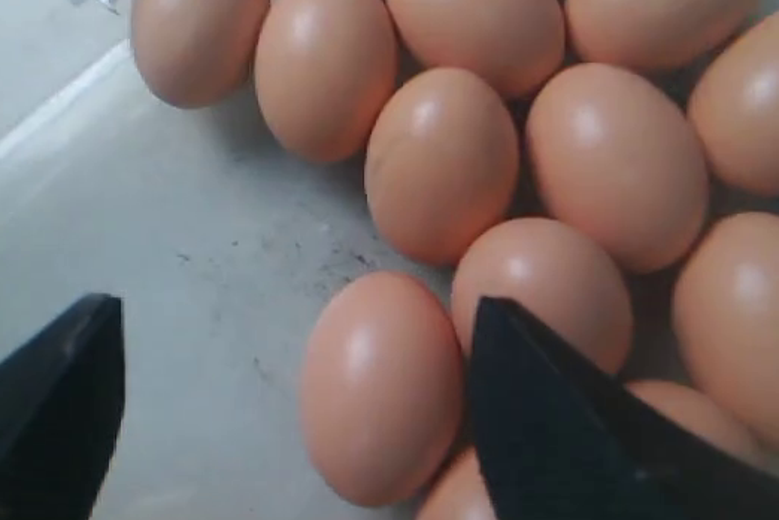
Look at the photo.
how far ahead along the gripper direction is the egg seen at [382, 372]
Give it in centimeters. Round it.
4 centimeters
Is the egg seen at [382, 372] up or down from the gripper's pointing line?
Down
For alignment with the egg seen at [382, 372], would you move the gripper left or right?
Right
